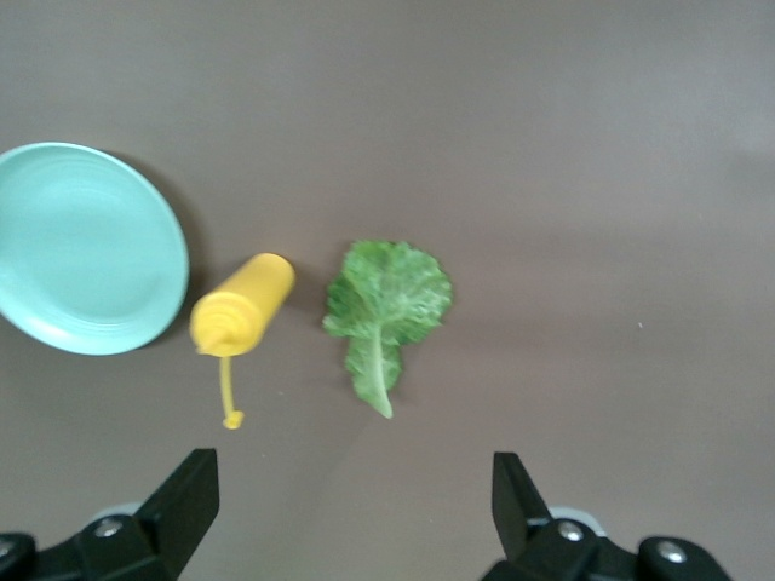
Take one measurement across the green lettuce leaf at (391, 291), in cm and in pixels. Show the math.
Real span ~ 13.8 cm
Edges: (349, 371), (415, 248)
Apparent span = sqrt((415 - 349)**2 + (371 - 248)**2) = 140 px
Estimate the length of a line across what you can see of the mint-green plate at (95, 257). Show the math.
Real span ~ 19.7 cm
Edges: (94, 150), (94, 354)
Apparent span = 354 - 150 = 204 px
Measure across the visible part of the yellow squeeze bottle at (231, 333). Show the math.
Real span ~ 4.8 cm
Edges: (190, 318), (257, 343)
Apparent span = sqrt((257 - 190)**2 + (343 - 318)**2) = 72 px
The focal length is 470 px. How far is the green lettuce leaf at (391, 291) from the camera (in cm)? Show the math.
Distance from the camera = focal length * real span / apparent span = 470 * 13.8 / 140 = 46.3 cm
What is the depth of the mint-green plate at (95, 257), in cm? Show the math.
Distance from the camera = focal length * real span / apparent span = 470 * 19.7 / 204 = 45.4 cm
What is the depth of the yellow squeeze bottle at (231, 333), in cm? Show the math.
Distance from the camera = focal length * real span / apparent span = 470 * 4.8 / 72 = 31.3 cm
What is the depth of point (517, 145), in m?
0.421
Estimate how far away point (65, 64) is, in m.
0.400
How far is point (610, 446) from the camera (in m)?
0.520
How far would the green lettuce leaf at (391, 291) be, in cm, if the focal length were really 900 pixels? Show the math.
Distance from the camera = focal length * real span / apparent span = 900 * 13.8 / 140 = 88.7 cm
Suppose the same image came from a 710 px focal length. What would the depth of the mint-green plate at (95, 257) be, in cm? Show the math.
Distance from the camera = focal length * real span / apparent span = 710 * 19.7 / 204 = 68.6 cm
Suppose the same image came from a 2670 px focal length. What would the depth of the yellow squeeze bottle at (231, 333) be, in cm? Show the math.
Distance from the camera = focal length * real span / apparent span = 2670 * 4.8 / 72 = 178.0 cm
